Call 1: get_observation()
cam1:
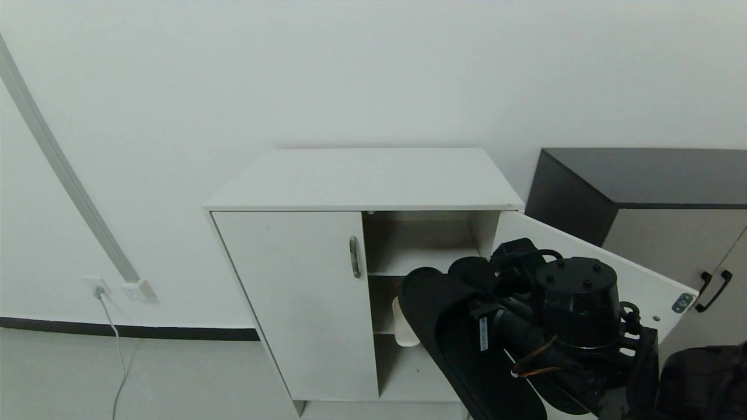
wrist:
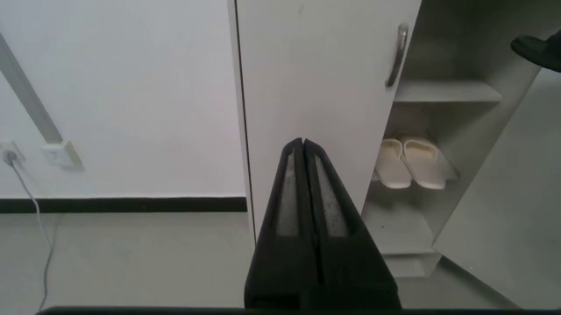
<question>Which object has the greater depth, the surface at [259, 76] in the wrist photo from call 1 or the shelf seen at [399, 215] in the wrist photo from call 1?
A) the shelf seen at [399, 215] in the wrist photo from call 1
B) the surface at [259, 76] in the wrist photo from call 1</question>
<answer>A) the shelf seen at [399, 215] in the wrist photo from call 1</answer>
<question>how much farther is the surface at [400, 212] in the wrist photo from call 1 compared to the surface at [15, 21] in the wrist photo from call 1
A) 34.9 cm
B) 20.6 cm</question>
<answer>B) 20.6 cm</answer>
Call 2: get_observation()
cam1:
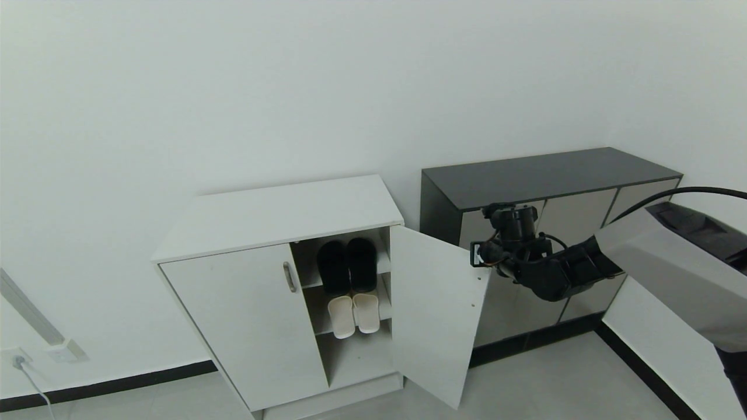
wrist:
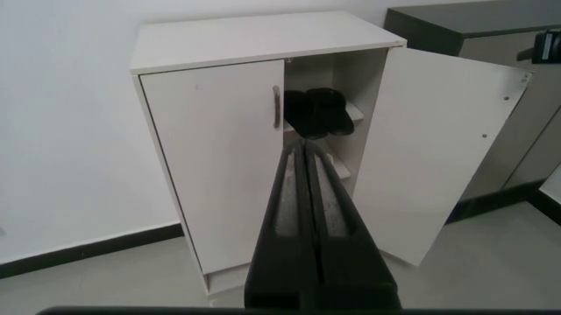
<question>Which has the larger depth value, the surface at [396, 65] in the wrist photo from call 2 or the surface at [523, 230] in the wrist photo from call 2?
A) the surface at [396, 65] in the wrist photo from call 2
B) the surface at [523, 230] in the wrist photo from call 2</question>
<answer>B) the surface at [523, 230] in the wrist photo from call 2</answer>
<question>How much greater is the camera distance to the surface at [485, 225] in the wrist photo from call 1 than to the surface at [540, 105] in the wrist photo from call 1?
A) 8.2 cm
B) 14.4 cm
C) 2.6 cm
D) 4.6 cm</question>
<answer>B) 14.4 cm</answer>
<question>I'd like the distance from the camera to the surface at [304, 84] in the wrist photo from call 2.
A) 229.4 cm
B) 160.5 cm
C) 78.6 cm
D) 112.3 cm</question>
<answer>C) 78.6 cm</answer>
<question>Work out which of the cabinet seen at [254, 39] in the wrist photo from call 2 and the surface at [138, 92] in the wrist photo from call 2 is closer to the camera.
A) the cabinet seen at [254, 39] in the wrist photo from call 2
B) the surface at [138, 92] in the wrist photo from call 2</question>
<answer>B) the surface at [138, 92] in the wrist photo from call 2</answer>
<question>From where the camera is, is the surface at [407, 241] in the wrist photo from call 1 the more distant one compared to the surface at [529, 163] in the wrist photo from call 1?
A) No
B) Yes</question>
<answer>B) Yes</answer>
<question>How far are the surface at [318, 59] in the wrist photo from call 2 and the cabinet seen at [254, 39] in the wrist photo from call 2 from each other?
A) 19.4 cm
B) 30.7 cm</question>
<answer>B) 30.7 cm</answer>
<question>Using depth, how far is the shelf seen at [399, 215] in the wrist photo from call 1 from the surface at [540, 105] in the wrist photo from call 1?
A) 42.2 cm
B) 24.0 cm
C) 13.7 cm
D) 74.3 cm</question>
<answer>A) 42.2 cm</answer>
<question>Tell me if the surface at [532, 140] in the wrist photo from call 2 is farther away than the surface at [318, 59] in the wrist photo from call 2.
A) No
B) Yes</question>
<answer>B) Yes</answer>
